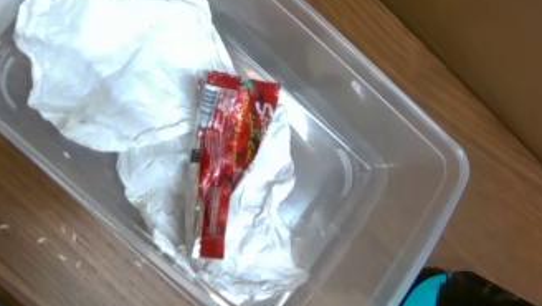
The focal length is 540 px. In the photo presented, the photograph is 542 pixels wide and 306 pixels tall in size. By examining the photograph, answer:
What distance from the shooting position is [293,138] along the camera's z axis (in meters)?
0.456

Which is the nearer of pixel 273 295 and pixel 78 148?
pixel 78 148

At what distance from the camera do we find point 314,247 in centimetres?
45.6

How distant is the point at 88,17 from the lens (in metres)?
0.372

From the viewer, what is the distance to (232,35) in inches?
17.05

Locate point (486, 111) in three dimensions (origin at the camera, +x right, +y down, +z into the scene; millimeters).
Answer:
(198, -40, 537)

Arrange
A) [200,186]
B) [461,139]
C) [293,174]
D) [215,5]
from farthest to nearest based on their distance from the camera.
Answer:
[461,139], [293,174], [215,5], [200,186]

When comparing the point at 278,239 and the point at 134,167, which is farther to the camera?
the point at 278,239

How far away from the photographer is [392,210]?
1.452 ft

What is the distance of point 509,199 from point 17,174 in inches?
17.07

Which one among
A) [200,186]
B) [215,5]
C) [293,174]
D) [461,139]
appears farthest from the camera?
[461,139]

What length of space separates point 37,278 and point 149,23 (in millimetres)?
204

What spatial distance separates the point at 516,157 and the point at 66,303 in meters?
0.421

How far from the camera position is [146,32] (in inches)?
15.35

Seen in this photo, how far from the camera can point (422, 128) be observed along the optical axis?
0.386m

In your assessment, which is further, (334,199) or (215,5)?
(334,199)

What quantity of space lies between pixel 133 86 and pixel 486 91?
1.075 feet

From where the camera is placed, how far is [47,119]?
37.9 cm

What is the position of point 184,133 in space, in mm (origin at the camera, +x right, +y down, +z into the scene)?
(-65, -15, 394)

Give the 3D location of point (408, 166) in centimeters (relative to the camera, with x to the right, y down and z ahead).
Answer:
(10.2, 0.9, 43.1)

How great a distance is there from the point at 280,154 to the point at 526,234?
263 mm

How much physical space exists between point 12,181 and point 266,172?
18.9 centimetres

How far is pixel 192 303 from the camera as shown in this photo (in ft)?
1.372
